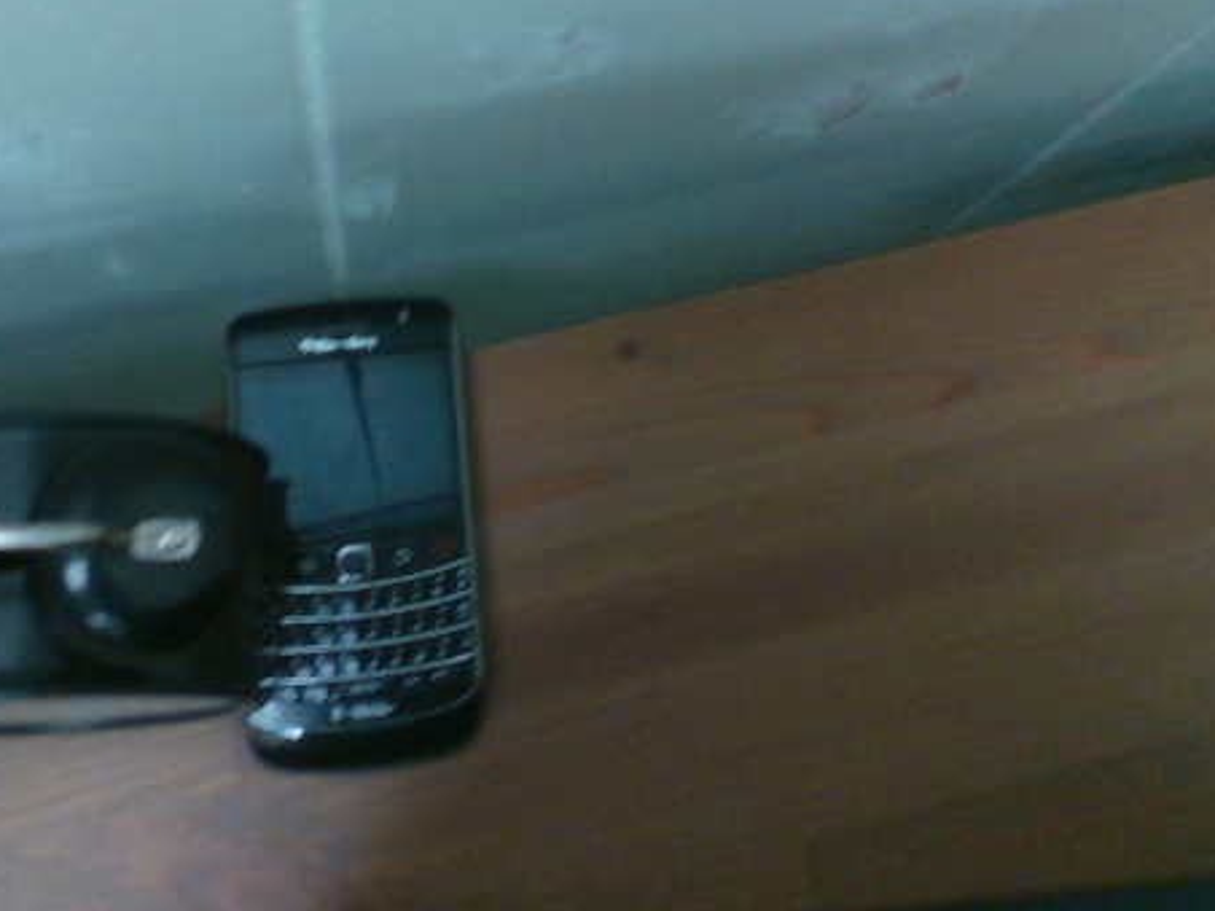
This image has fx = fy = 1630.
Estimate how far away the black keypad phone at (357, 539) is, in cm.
38.7
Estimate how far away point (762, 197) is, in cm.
46.6
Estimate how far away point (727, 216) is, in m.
0.477
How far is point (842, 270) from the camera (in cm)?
42.2
